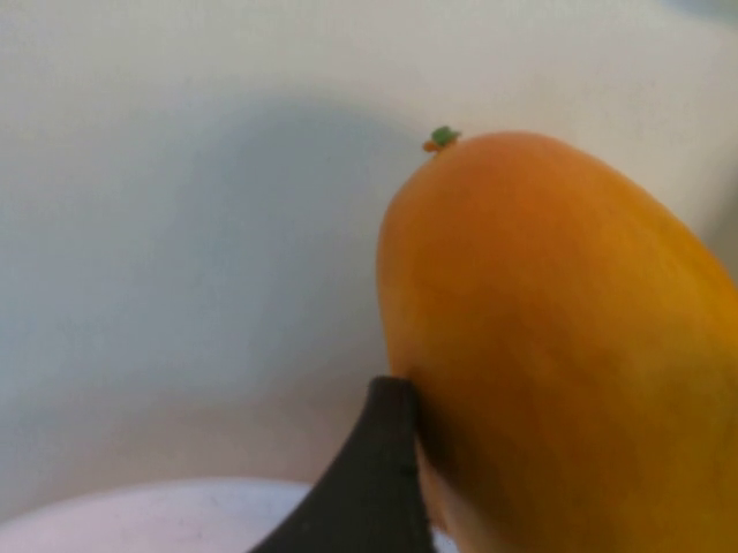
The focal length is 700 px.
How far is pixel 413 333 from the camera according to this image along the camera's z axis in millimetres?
108

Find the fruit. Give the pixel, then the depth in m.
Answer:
[554, 347], 0.089 m

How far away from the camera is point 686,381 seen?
8.3 centimetres

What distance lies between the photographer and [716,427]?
0.267ft

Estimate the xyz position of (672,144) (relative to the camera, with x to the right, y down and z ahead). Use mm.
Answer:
(72, -35, 165)

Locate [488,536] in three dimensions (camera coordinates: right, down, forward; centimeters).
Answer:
(1.7, 3.3, 9.6)

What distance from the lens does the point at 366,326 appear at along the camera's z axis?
6.31 inches

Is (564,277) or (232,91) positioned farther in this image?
(232,91)

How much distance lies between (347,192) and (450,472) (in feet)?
0.250

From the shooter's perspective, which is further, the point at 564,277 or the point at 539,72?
the point at 539,72

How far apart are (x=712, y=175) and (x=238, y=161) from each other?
0.111m

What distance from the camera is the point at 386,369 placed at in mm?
161

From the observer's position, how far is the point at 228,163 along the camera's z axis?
15.4 centimetres

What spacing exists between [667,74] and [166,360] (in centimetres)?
13.2

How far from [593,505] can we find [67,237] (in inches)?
4.69

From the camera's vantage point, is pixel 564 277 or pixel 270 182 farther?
pixel 270 182

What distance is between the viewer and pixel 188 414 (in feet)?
0.514

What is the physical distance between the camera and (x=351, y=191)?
0.516ft
